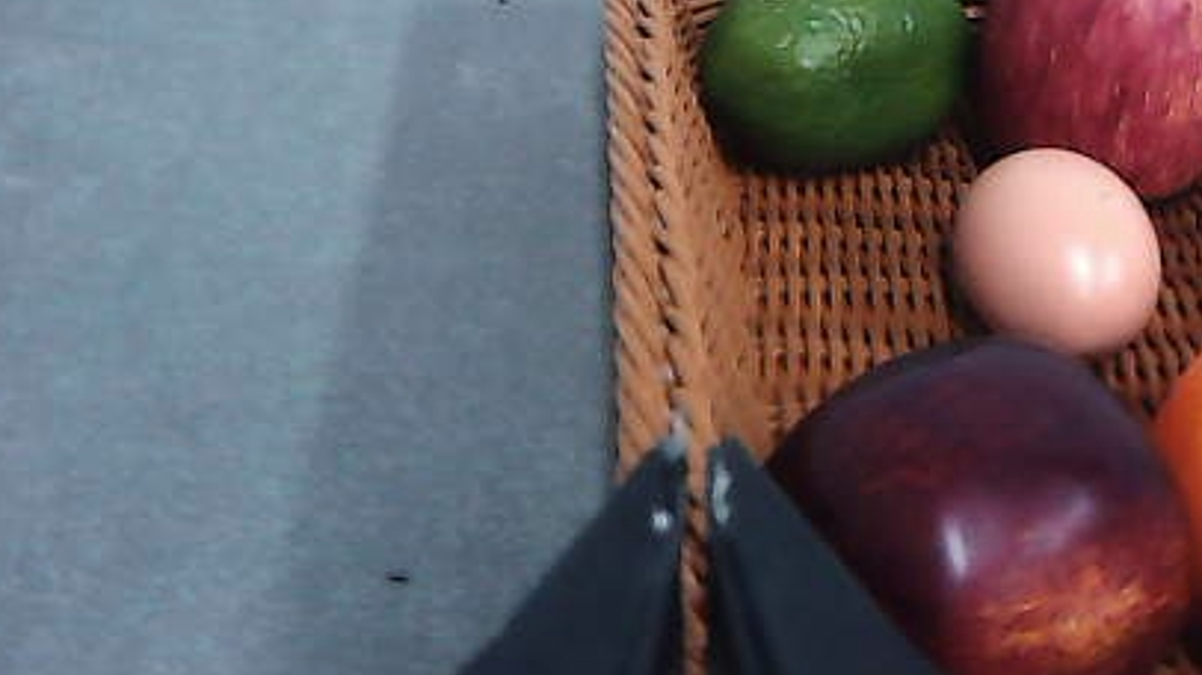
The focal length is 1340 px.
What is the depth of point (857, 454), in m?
0.20
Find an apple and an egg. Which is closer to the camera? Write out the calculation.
Apple: pixel (1120, 45), depth: about 33.2 cm
Egg: pixel (1055, 238), depth: about 29.1 cm
Depths: 29.1 < 33.2
Closer: egg
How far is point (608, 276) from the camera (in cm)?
33.3
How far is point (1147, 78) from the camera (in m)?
0.33
